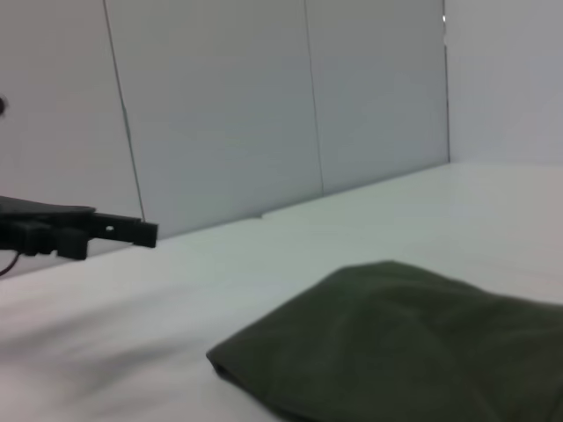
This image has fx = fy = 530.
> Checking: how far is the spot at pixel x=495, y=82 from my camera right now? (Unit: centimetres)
The spot at pixel x=495, y=82 sits about 116.1 centimetres away.
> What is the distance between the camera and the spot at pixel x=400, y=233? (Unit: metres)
0.767 metres.
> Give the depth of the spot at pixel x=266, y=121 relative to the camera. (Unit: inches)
Around 39.6 inches.
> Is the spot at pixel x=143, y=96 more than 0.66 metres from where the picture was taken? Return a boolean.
True
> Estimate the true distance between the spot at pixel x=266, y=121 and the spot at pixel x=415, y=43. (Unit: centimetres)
Straight line: 42.2 centimetres.
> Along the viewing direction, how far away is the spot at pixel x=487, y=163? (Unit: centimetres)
About 123.2 centimetres.
